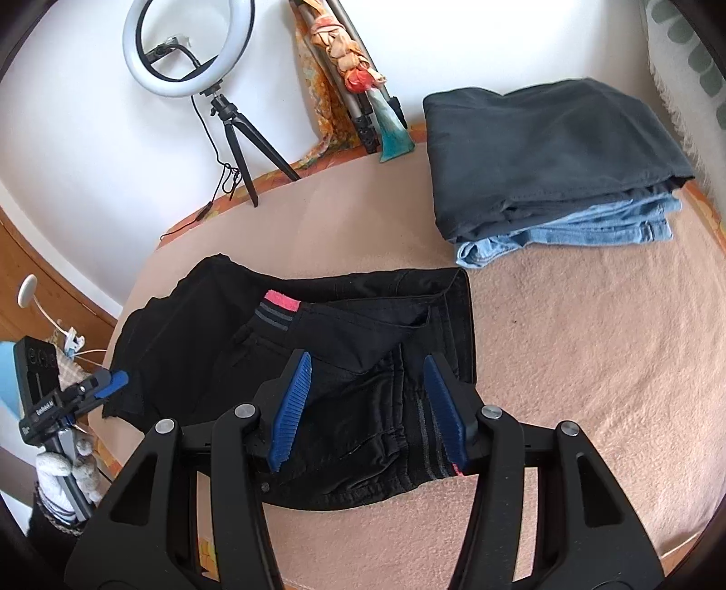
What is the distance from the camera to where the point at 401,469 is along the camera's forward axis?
146mm

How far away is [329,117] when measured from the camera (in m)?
0.392

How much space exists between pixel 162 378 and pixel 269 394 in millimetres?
332

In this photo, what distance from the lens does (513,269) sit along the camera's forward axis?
0.684ft

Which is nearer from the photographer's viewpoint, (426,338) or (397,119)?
(426,338)

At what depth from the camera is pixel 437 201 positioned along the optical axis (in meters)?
0.190

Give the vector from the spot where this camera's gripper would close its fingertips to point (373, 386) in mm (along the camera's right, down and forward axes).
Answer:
(6, 33, 59)

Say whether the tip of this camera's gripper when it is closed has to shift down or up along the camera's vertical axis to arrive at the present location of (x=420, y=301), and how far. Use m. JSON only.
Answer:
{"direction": "up", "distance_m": 0.027}

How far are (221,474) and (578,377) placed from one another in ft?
0.665

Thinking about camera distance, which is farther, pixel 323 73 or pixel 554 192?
pixel 323 73

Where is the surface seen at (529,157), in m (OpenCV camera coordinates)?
(0.136, -0.107, 0.183)

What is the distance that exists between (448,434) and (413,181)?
0.300 meters

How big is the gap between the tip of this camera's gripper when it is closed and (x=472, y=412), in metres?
0.062

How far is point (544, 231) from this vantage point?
19.5cm

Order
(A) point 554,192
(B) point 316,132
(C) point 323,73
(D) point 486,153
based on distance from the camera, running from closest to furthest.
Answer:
1. (A) point 554,192
2. (D) point 486,153
3. (C) point 323,73
4. (B) point 316,132

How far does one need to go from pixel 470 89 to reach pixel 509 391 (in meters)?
0.367

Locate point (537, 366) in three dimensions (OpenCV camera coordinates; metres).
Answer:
(0.119, 0.054, 0.160)

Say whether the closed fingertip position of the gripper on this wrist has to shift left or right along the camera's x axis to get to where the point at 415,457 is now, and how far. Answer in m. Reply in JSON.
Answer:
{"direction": "right", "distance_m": 0.031}

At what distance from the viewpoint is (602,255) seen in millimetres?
177

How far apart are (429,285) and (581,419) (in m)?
0.147

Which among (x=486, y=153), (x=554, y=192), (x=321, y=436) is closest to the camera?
(x=554, y=192)

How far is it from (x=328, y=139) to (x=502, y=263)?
35.5cm

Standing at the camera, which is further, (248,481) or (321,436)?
(321,436)

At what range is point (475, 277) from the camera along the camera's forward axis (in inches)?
8.62

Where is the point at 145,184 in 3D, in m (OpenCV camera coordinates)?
(-0.580, -0.276, 0.545)

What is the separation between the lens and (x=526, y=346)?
17.1 centimetres

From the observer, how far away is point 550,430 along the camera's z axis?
66 millimetres
